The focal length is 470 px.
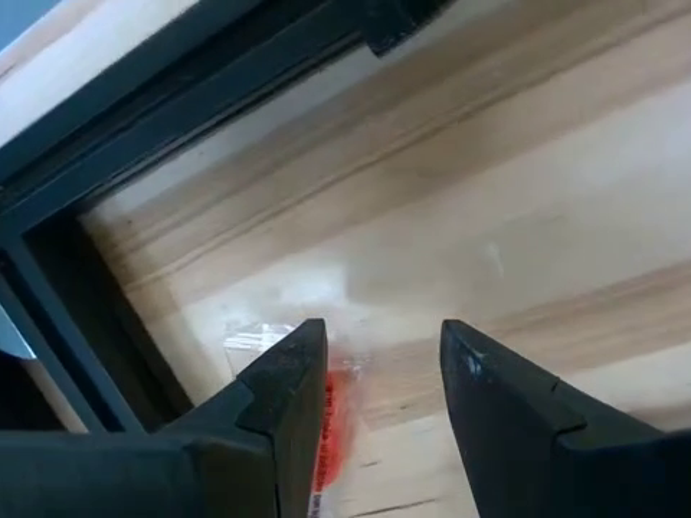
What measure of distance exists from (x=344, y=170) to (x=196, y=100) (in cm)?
3.8

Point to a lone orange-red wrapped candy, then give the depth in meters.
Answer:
(336, 423), 0.138 meters

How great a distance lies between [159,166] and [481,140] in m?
0.09

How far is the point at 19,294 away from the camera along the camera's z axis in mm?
126

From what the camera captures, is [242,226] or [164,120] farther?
[242,226]

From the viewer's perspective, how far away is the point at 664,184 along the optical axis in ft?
0.34

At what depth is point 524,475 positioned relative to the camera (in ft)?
0.22

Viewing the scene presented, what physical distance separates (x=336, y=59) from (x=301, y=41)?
0.02m

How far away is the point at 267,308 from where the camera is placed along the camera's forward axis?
134mm

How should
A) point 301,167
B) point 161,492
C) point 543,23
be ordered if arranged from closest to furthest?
point 161,492, point 543,23, point 301,167

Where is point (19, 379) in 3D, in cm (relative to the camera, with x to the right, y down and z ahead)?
(-11.1, 4.1, 15.7)

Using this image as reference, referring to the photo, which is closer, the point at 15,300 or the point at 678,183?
the point at 678,183

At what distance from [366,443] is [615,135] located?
0.346 ft

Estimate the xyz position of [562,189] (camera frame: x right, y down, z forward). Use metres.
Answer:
(0.050, -0.016, 0.107)

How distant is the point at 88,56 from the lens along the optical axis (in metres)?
0.11

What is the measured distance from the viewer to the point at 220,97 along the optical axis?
9.8cm

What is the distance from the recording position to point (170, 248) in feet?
0.44

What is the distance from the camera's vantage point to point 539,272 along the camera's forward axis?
0.374 ft
